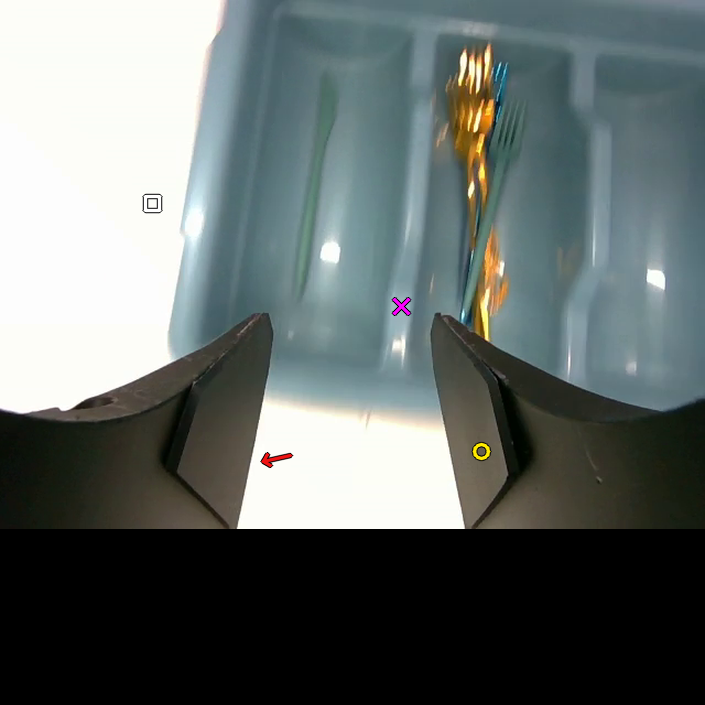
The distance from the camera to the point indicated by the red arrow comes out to 31.8 cm.
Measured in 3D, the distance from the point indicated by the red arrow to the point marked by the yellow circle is 26.8 cm.
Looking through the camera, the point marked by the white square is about 34.0 cm away.
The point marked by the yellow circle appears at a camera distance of 9.0 cm.
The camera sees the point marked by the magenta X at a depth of 28.4 cm.
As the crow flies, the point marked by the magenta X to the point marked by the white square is 21.1 cm.
